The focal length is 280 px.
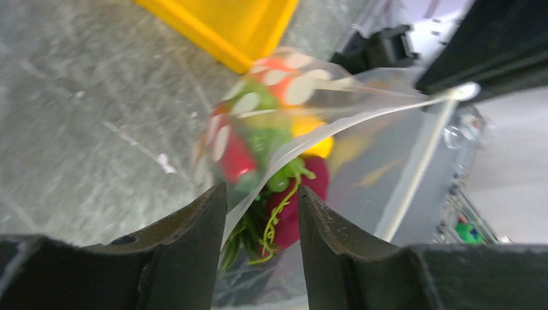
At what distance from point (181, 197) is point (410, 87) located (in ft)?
1.087

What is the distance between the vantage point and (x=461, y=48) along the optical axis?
5.96 inches

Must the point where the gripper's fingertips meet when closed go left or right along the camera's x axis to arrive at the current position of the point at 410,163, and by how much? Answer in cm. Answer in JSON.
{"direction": "right", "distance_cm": 8.6}

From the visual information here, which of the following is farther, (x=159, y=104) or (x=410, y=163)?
(x=159, y=104)

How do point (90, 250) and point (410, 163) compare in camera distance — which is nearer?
point (90, 250)

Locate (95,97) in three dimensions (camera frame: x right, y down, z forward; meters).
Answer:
(-0.226, -0.075, 0.351)

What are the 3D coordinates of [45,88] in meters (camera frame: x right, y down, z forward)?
(-0.269, -0.081, 0.326)

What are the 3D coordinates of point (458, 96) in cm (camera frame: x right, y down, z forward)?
(10.3, -3.3, 15.3)

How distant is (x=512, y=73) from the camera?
0.142m

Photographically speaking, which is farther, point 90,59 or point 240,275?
point 240,275

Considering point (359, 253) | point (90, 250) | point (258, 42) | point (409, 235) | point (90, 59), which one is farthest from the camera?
point (409, 235)

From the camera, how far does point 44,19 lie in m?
0.330

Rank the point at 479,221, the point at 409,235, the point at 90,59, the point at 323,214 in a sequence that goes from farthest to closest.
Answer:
1. the point at 479,221
2. the point at 409,235
3. the point at 90,59
4. the point at 323,214

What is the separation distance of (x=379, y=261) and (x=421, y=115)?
14.6cm

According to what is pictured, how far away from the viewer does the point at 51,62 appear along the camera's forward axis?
0.331 m

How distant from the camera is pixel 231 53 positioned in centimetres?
38.6

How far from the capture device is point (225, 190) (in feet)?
0.515

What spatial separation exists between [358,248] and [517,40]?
14.5 centimetres

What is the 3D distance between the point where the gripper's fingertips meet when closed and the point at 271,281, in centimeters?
36.1

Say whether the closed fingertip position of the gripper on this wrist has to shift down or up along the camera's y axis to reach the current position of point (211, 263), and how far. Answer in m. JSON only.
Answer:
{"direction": "down", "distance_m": 0.029}

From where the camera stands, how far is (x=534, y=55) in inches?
5.22

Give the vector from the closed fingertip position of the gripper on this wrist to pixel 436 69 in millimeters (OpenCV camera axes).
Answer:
(98, -67, 6)

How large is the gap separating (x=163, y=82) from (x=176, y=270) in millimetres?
369

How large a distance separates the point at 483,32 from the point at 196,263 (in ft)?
0.593

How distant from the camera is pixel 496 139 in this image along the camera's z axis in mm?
1129

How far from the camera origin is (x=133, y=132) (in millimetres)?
372

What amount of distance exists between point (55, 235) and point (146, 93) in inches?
8.06
